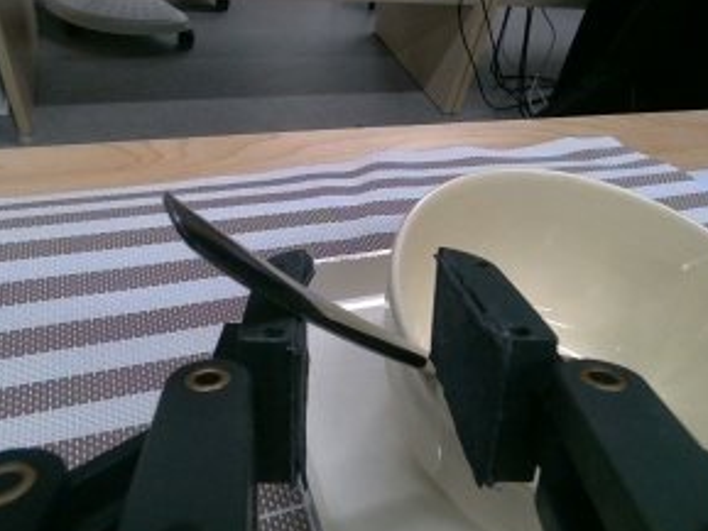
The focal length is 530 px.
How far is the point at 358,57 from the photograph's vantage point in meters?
1.78

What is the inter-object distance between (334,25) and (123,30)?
2.483 ft

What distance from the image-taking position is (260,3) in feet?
6.39

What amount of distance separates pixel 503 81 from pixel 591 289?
62.28 inches

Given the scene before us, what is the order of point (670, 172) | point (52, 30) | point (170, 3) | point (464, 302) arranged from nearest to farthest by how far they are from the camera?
point (464, 302)
point (670, 172)
point (52, 30)
point (170, 3)

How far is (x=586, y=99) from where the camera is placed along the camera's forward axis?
51.45 inches

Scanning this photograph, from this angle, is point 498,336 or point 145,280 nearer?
point 498,336

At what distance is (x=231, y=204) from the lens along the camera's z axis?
9.89 inches

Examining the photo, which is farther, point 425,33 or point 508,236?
point 425,33

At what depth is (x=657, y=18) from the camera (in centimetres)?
115.9

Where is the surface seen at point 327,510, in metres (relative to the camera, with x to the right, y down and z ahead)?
(-0.008, 0.073, 0.158)

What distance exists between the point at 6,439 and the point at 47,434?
0.01 meters

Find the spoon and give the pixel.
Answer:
(287, 292)

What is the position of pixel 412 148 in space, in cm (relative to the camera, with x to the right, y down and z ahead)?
(3.6, -7.4, 33.8)

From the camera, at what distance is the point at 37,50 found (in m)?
1.46

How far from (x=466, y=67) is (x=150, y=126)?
34.47 inches

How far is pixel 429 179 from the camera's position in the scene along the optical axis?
0.29 meters

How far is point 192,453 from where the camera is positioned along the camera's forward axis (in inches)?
2.26
